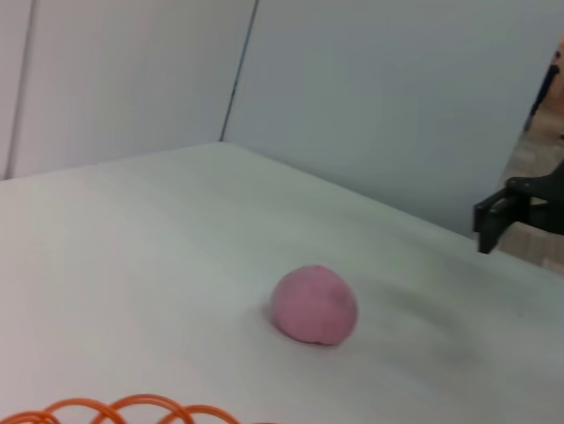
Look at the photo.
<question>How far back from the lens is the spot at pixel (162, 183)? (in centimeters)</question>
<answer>68.7 cm</answer>
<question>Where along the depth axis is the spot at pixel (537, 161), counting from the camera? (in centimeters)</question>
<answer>434.7 cm</answer>
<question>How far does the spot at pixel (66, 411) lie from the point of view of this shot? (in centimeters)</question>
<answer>33.3 cm</answer>
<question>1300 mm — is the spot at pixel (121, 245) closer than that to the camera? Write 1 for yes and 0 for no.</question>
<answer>1</answer>
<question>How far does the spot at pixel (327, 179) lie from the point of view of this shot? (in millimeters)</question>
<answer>894 mm</answer>
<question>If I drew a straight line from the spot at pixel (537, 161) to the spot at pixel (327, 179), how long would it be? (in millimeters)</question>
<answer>3840 mm</answer>
